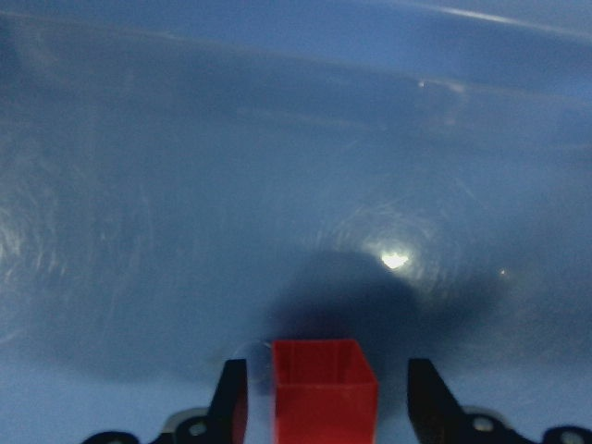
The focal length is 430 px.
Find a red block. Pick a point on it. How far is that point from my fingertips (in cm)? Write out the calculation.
Where the fingertips would meet: at (331, 377), depth: about 16.0 cm
Red block: at (326, 379), depth: about 14.0 cm
Forward = object depth - fingertip depth = 14.0 - 16.0 = -2.0 cm
Right of the fingertips: about -0.3 cm
Down from the fingertips: about -0.7 cm
Total distance = sqrt(forward^2 + right^2 + down^2) = sqrt((-2.0)^2 + (-0.3)^2 + (-0.7)^2) = 2.1 cm
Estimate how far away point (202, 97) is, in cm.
14.2
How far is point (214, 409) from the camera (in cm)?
12.0
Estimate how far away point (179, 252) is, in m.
0.150
